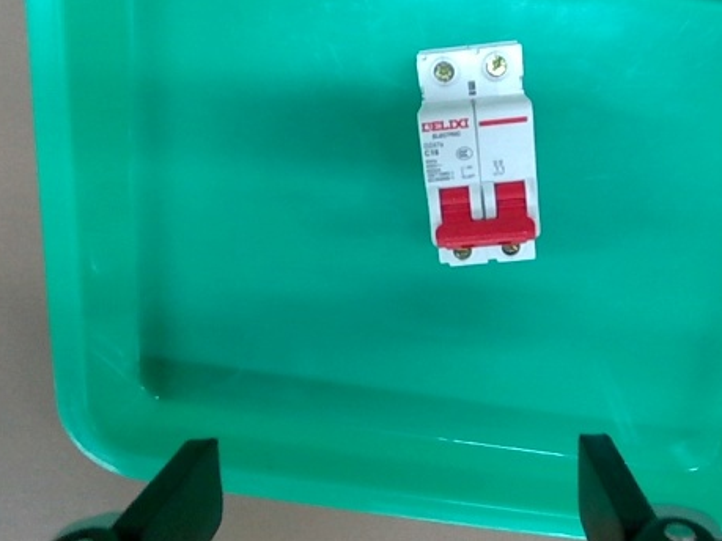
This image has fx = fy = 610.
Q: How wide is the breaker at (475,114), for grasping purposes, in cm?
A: 3.5 centimetres
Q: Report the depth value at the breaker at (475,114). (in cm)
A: 18.6 centimetres
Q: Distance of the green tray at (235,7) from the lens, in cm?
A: 24.1 centimetres
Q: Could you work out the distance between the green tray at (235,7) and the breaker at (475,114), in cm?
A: 12.0 centimetres
